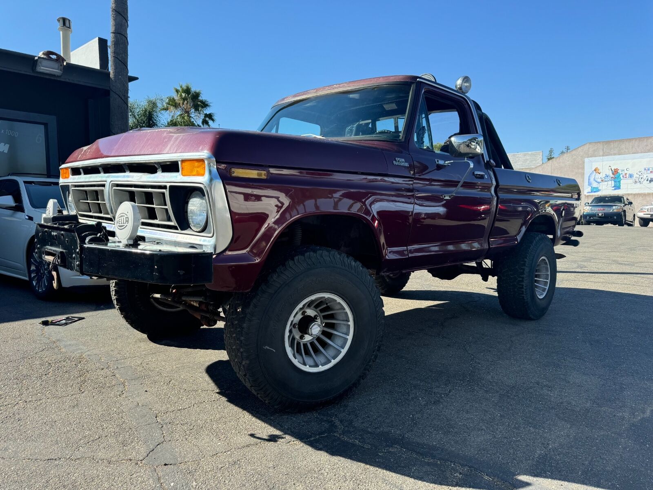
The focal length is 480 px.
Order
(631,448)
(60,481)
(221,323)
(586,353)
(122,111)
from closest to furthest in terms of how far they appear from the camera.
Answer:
(60,481), (631,448), (586,353), (221,323), (122,111)

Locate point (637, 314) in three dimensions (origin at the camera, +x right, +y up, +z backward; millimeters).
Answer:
(3503, -784, -5402)

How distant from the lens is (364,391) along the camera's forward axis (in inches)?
125

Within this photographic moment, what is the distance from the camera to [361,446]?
2.45m

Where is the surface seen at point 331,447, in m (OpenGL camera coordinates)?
(0.03, -1.03, -2.44)

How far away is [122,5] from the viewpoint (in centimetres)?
900

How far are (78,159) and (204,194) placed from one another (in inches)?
55.9

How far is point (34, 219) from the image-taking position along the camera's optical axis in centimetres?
594

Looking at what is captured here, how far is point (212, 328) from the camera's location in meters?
4.73

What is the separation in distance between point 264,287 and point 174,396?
1.06 metres

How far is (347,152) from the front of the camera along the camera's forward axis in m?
2.98

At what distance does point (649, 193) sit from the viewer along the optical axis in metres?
35.3

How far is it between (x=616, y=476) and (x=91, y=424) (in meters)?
2.66

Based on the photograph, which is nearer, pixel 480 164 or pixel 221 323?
pixel 480 164

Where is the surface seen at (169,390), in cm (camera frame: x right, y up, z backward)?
(-102, -94, -312)

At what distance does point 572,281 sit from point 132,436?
7.14 m

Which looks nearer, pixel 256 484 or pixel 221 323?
pixel 256 484

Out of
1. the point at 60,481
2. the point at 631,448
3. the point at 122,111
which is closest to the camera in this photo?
the point at 60,481

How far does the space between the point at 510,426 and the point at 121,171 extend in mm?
2719

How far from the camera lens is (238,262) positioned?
245 centimetres

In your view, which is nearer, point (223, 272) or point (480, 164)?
point (223, 272)

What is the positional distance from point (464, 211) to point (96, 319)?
3.76m

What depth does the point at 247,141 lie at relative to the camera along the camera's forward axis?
97.6 inches
